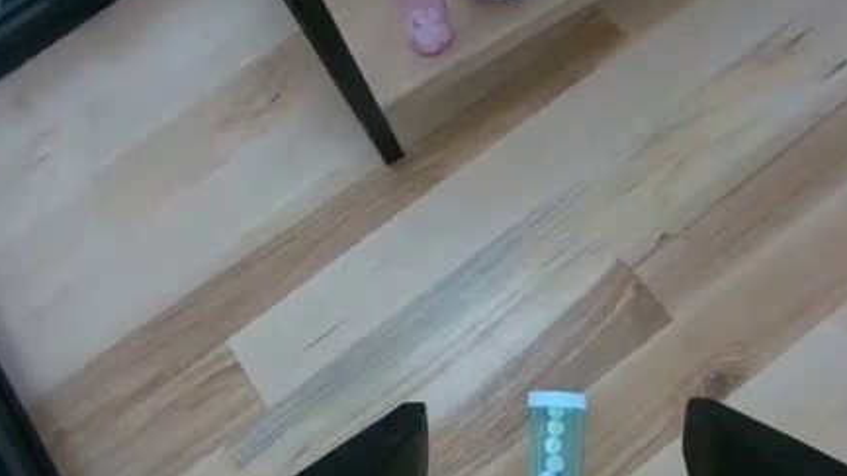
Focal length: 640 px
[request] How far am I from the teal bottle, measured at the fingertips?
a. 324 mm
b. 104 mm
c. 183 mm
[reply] c
